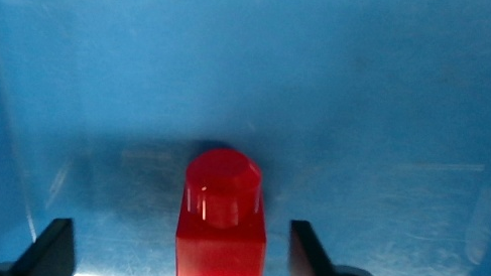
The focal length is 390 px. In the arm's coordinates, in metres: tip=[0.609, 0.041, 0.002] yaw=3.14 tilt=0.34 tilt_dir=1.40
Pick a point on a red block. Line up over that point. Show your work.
Red block: pixel (221, 244)
Going straight down, the gripper lands at: (181, 245)
Gap right in the image ≈ 0.018 m
Gap up in the image ≈ 0.023 m
Image right, in the arm's axes = (cos(yaw), sin(yaw)) = (cos(3.14), sin(3.14)) = (-1.000, 0.002)
Image up, in the arm's axes = (-sin(yaw), cos(yaw)) = (-0.002, -1.000)
Move = gap right * image right + gap up * image up = 0.018 * (-1.000, 0.002) + 0.023 * (-0.002, -1.000) = (-0.018, -0.023) m
New position = tip + move = (0.609, 0.041) + (-0.018, -0.023) = (0.591, 0.018) m
Length of the move = sqrt((-0.018)^2 + (-0.023)^2) = 0.029 m
Lined up to begin with (within 0.02 m)? 0.029 >= 0.02, so no
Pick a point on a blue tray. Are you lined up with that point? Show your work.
Blue tray: pixel (182, 32)
Going straight down, the gripper lands at: (181, 245)
Gap right in the image ≈ 0.004 m
Gap up in the image ≈ 0.090 m
Image right, in the arm's axes = (cos(yaw), sin(yaw)) = (cos(3.14), sin(3.14)) = (-1.000, 0.002)
Image up, in the arm's axes = (-sin(yaw), cos(yaw)) = (-0.002, -1.000)
Move = gap right * image right + gap up * image up = 0.004 * (-1.000, 0.002) + 0.090 * (-0.002, -1.000) = (-0.004, -0.090) m
New position = tip + move = (0.609, 0.041) + (-0.004, -0.090) = (0.605, -0.049) m
Length of the move = sqrt((-0.004)^2 + (-0.090)^2) = 0.090 m
Lined up (within 0.02 m)? 0.090 >= 0.02, so no
